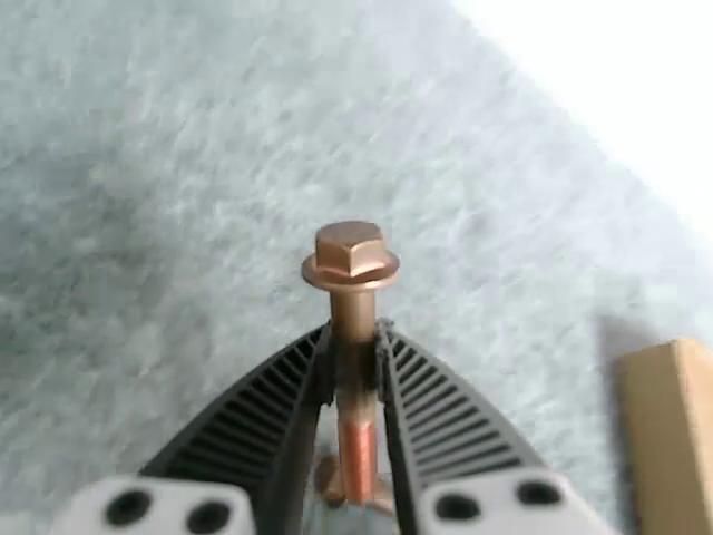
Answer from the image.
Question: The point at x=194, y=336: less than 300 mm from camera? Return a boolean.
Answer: true

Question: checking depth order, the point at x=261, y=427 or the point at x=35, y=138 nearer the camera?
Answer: the point at x=261, y=427

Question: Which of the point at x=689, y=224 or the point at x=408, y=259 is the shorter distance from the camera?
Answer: the point at x=408, y=259

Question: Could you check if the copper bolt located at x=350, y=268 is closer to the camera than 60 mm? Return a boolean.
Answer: false

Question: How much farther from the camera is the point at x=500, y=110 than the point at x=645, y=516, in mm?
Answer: 78 mm

